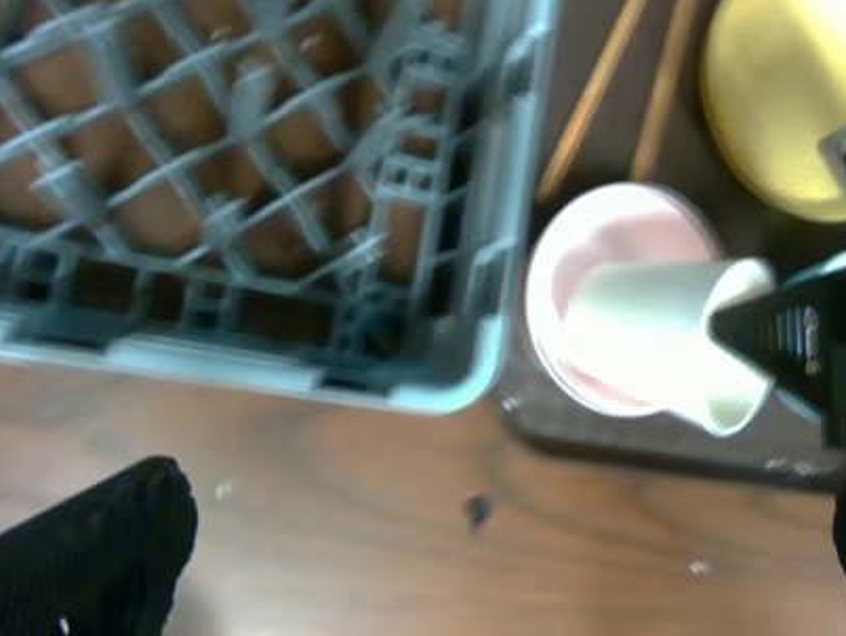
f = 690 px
### Quick check: fingertips to the white cup located at (699, 369), along the approach axis, how far?
18.5 centimeters

### Left of the end effector or right of it, where's the white cup located at (699, 369)?
right

